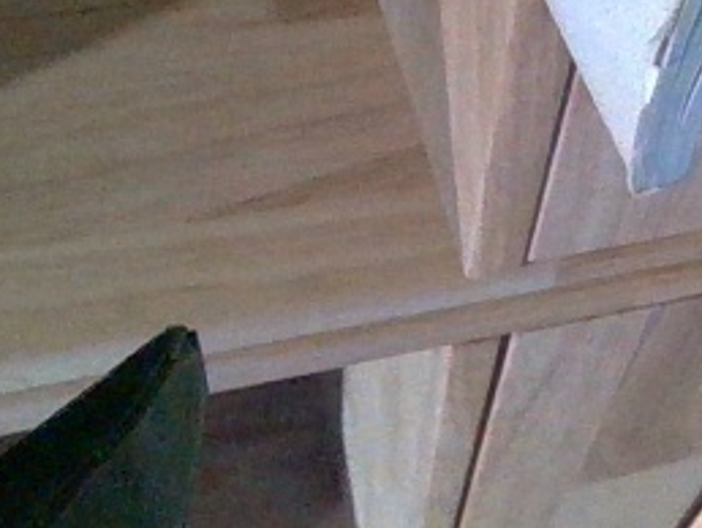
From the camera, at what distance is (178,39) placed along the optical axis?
0.39m

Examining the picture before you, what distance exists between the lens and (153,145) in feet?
1.19

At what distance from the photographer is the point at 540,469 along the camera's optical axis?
0.49 meters

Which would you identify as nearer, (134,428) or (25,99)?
(134,428)

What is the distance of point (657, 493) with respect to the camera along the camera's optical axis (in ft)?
1.85

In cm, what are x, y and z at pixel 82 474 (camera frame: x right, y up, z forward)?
(-1.9, -1.5, 8.5)

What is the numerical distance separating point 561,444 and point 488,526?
0.286 ft

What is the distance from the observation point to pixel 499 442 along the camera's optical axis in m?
0.45

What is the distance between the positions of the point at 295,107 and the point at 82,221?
77 millimetres

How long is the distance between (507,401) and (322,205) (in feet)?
0.39

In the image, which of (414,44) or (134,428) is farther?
(414,44)

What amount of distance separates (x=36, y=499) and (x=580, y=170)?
229 millimetres

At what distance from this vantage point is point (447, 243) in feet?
1.11

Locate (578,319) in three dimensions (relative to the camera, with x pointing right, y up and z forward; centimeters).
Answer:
(7.6, -1.9, 36.2)

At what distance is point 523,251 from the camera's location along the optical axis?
32.3cm

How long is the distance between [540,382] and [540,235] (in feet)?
0.35

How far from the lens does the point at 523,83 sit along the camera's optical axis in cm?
25.5

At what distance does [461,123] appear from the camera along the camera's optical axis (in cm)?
30.6

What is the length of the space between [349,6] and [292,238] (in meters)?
0.11

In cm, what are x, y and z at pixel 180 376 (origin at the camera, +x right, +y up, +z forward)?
(-1.4, -1.0, 10.0)
